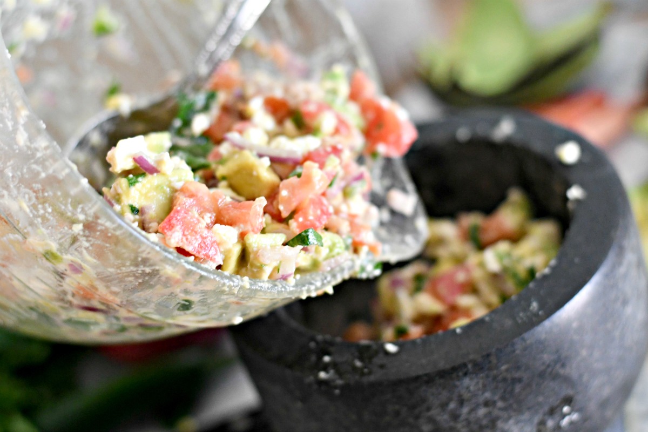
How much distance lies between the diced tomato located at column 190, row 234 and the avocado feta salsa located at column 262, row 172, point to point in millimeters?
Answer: Looks like 41mm.
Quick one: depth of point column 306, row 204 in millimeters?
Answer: 317mm from the camera.
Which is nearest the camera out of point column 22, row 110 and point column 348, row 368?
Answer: The nearer one is point column 22, row 110.
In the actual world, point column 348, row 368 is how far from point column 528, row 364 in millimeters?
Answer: approx 59mm
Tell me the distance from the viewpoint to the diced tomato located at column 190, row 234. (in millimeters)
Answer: 292mm or so.
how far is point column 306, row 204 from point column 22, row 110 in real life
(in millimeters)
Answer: The distance is about 93mm.
